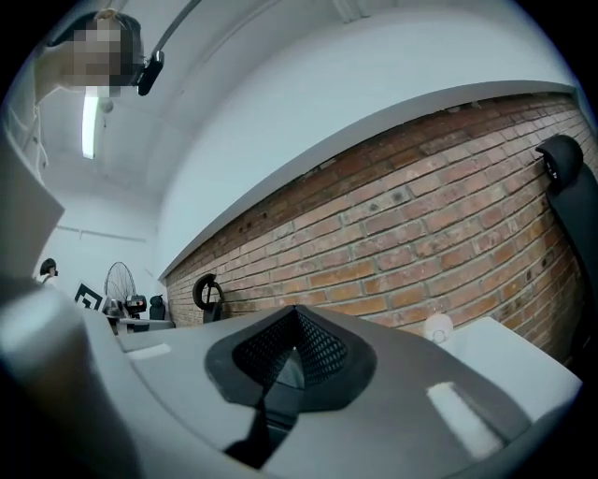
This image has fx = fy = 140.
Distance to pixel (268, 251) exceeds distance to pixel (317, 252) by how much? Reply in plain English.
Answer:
The extra depth of pixel (268, 251) over pixel (317, 252) is 12.1 cm.
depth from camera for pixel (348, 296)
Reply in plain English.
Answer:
Relative to the camera, pixel (348, 296) sits at a depth of 42.5 cm.
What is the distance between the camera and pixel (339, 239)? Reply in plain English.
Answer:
The photo places pixel (339, 239) at a depth of 46.5 cm.
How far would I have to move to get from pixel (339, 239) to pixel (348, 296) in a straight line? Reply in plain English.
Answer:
The 3D distance between pixel (339, 239) and pixel (348, 296) comes to 18.8 cm.
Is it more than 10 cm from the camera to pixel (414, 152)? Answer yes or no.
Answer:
yes
